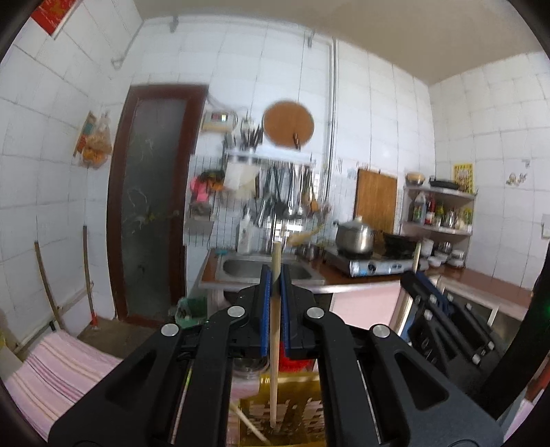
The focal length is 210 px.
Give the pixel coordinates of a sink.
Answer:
(256, 269)

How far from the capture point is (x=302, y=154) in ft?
4.62

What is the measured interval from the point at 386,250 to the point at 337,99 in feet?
3.98

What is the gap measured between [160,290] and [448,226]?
2.37 metres

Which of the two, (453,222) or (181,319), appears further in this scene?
(453,222)

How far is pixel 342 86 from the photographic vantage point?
145.0 centimetres

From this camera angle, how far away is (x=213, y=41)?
119.7cm

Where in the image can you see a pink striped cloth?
(58,364)

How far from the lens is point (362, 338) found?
68 millimetres

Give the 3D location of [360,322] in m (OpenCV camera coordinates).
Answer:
(0.501, 0.607, 1.073)

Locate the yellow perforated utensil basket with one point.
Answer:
[285,409]

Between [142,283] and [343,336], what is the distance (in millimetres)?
1669

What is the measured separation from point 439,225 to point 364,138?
980mm

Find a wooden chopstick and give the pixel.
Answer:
(274, 344)

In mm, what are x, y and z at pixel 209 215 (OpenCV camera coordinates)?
(-361, -19, 1146)

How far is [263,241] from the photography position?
1.38 m

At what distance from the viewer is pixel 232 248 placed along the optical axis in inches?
54.64

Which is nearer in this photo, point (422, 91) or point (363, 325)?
point (363, 325)

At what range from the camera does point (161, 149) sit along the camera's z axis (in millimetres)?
1251

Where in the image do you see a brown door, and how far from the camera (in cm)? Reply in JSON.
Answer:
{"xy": [151, 206], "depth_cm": 127.9}

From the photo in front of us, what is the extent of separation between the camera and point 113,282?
125.1 cm

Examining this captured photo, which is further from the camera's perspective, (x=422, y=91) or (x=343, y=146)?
(x=422, y=91)
